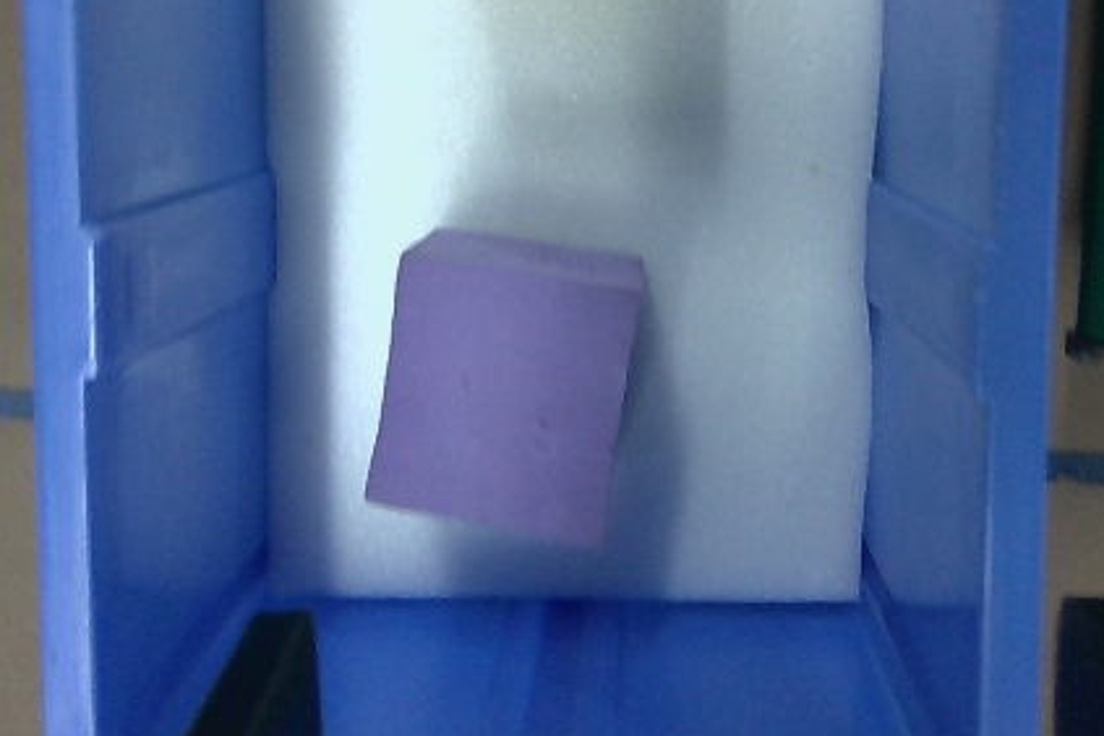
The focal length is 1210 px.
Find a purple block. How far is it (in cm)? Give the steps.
Pixel: (510, 330)
Edges: (391, 365), (623, 404)
Size in the image = √((623 - 391)² + (404 - 365)²) = 235 px
True size ≈ 5.5 cm
Distance from the camera = focal length · true size / size in the image = 1210 · 5.5 / 235 = 28.3 cm
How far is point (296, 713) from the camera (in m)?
0.131
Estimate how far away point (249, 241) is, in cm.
32.3
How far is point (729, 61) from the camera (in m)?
0.333
